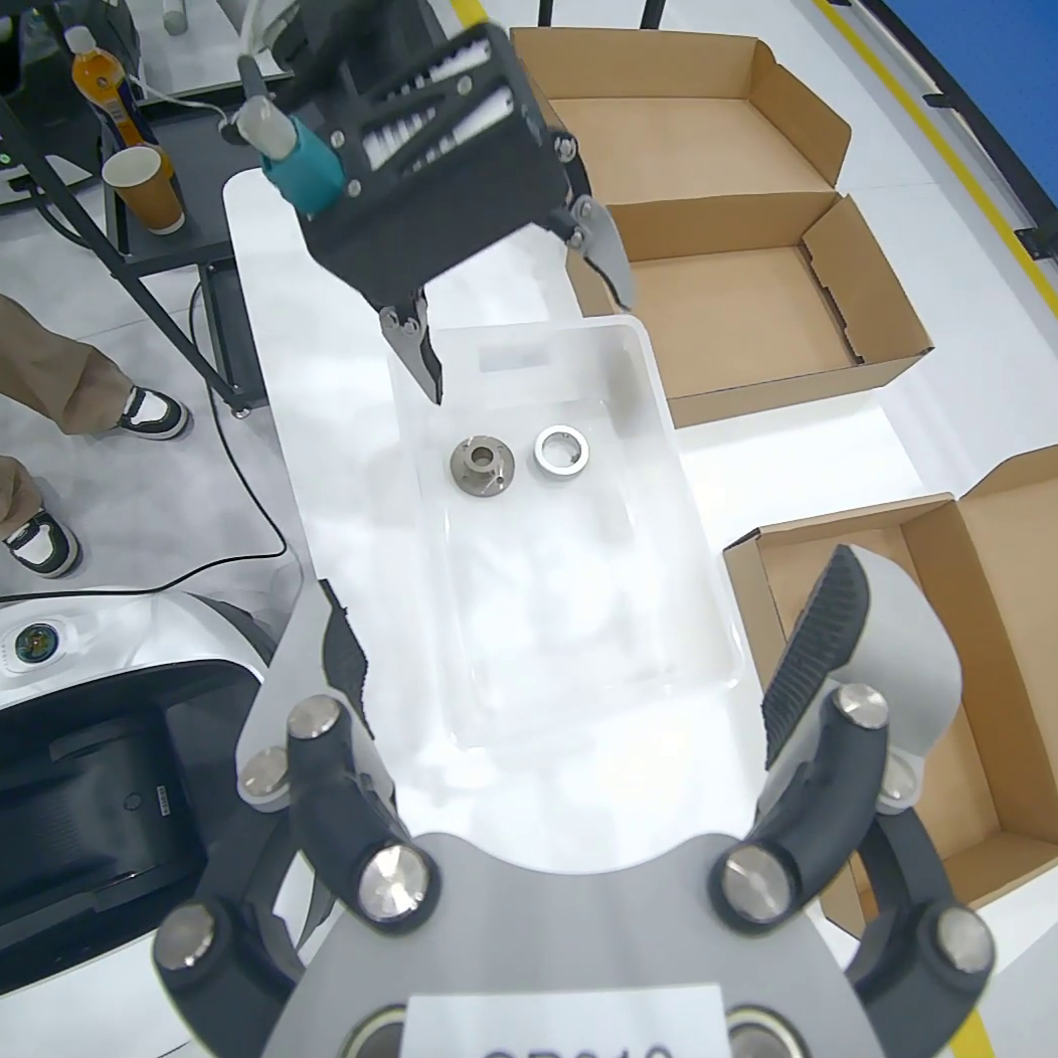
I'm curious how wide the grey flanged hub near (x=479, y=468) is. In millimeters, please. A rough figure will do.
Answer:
55 mm
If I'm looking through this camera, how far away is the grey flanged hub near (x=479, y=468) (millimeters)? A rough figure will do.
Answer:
413 mm
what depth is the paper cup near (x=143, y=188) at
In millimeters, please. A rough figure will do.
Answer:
588 mm
